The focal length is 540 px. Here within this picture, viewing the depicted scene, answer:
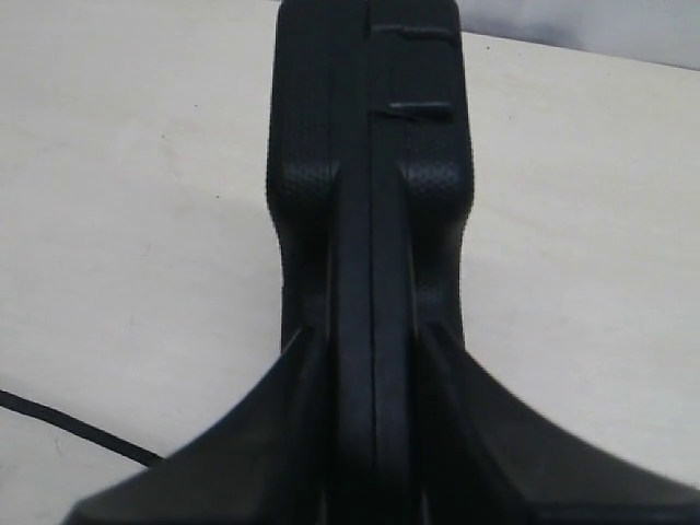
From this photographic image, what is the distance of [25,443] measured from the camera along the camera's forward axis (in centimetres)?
30.6

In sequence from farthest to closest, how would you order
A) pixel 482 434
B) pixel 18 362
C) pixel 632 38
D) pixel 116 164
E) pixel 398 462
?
pixel 632 38 → pixel 116 164 → pixel 18 362 → pixel 398 462 → pixel 482 434

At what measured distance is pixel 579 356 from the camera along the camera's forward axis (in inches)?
13.51

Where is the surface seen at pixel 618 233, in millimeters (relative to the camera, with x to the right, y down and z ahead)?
(189, 2, 381)

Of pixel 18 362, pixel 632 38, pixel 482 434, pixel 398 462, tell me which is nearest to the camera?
pixel 482 434

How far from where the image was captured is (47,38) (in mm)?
430

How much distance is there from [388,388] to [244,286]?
256mm

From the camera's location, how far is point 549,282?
363 millimetres

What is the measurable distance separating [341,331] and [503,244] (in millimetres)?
284

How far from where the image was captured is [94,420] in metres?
0.313

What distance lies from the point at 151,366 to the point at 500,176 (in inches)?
10.59

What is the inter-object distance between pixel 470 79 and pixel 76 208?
30.8cm

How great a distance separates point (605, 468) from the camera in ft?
0.214

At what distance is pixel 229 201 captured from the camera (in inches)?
14.80

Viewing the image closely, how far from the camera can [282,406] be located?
86 mm

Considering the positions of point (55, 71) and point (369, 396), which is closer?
point (369, 396)

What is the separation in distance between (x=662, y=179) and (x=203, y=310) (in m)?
0.341

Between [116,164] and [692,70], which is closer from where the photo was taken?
[116,164]

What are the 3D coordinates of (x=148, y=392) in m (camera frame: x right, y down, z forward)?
(-0.119, 0.095, 0.321)

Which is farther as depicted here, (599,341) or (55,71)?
(55,71)

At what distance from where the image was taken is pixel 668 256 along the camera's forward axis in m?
0.376

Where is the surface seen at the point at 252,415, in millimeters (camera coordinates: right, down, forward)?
(-15, 28, 84)

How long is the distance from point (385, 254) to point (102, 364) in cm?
27.2
